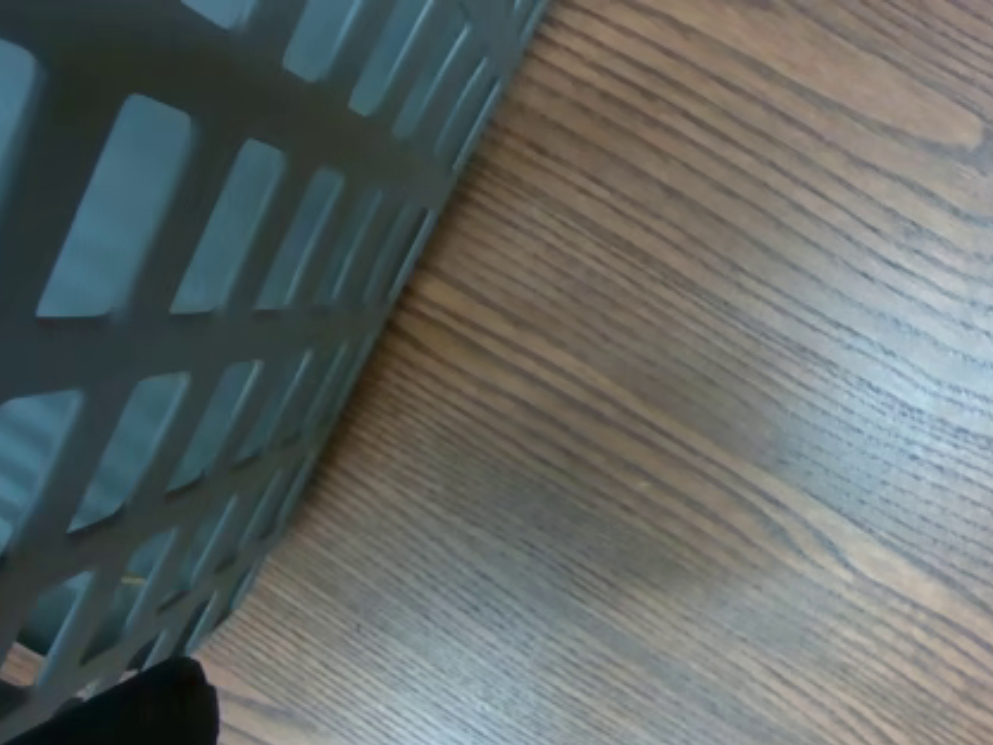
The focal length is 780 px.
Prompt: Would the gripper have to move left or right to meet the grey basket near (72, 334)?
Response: Left.

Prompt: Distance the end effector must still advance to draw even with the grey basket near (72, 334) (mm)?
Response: About 15 mm.

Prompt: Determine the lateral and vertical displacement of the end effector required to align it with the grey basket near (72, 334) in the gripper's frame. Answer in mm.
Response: Left: 62 mm, up: 43 mm.

